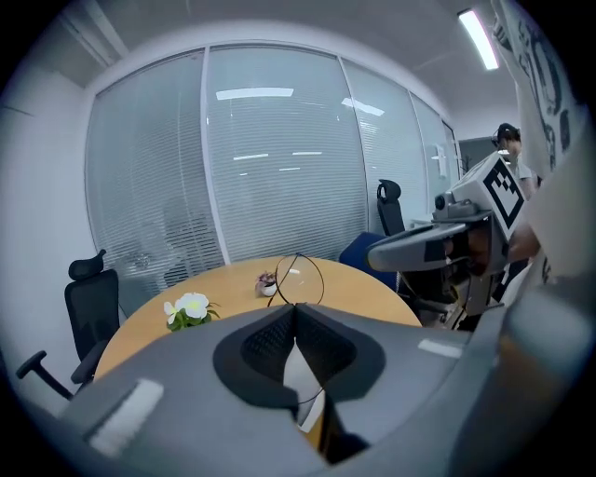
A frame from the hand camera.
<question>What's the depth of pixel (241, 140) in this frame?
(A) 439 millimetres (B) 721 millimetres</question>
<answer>B</answer>
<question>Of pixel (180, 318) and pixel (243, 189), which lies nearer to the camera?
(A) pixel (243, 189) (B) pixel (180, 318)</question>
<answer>B</answer>
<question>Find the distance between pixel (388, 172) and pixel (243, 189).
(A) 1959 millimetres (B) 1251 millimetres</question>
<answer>B</answer>
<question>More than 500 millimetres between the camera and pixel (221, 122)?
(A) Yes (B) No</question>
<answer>A</answer>
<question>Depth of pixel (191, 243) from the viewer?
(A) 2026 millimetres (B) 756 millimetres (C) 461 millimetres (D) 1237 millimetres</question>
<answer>B</answer>
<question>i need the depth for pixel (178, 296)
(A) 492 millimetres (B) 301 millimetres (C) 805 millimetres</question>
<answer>A</answer>
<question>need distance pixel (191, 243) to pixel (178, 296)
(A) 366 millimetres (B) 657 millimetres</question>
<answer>A</answer>
